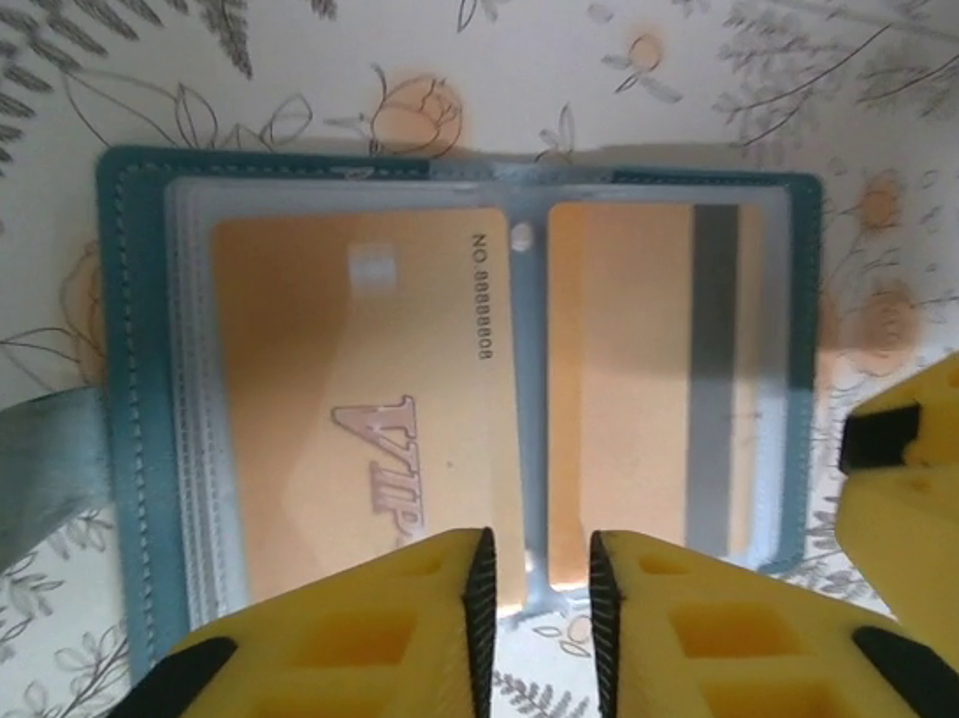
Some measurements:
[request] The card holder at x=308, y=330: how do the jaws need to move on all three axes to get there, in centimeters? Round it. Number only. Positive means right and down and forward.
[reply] -5, -1, +5
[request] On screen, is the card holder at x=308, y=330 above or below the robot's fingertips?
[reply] above
